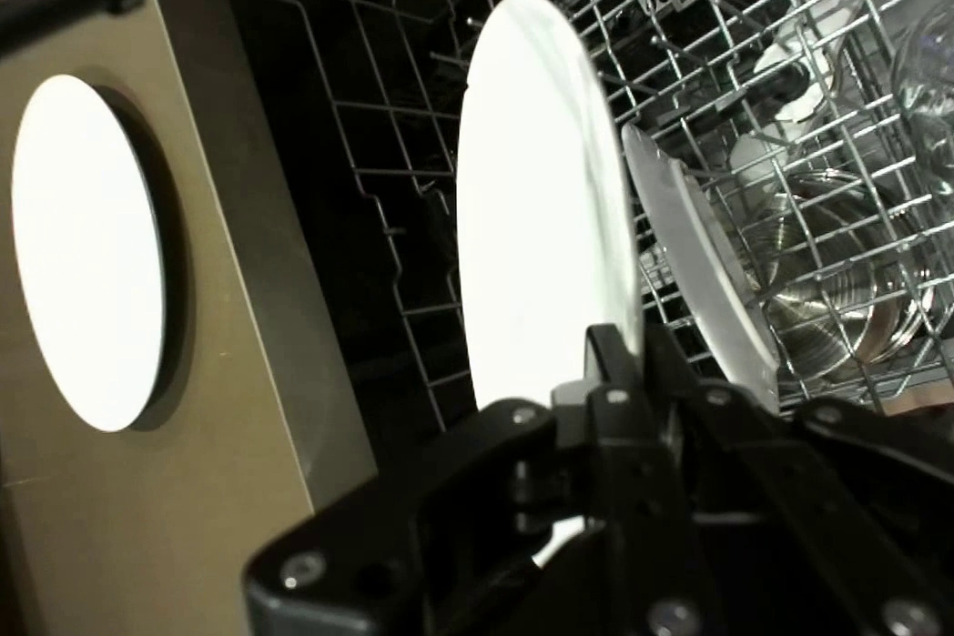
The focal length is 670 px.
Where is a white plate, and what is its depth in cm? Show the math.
Location: (83, 211)
Edge pixels: (55, 77), (121, 428)
Apparent size = sqrt((121 - 55)**2 + (428 - 77)**2) = 357 px
Real size ~ 19.3 cm
Depth = focal length * real size / apparent size = 670 * 19.3 / 357 = 36.2 cm
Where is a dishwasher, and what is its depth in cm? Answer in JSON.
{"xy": [358, 45], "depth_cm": 55.2}
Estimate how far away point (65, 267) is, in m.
0.391
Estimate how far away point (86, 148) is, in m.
0.353
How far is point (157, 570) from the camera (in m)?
0.417
